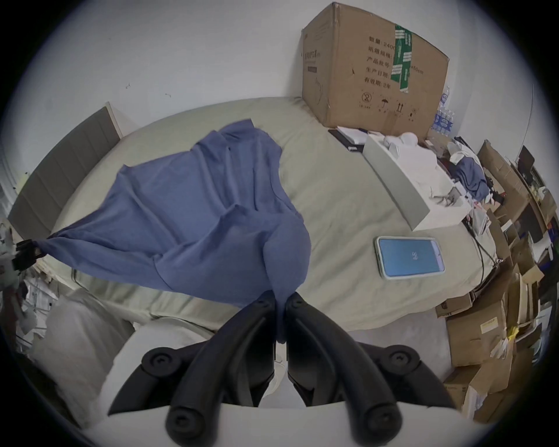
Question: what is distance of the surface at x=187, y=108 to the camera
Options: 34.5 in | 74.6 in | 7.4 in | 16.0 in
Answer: 34.5 in

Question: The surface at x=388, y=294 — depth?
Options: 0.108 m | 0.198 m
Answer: 0.198 m

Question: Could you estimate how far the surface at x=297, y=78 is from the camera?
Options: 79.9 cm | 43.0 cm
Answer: 79.9 cm

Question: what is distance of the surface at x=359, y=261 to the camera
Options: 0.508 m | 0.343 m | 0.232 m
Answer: 0.232 m

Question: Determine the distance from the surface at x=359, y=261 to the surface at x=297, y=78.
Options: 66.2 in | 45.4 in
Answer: 45.4 in

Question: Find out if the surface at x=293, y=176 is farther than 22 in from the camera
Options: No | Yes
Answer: No

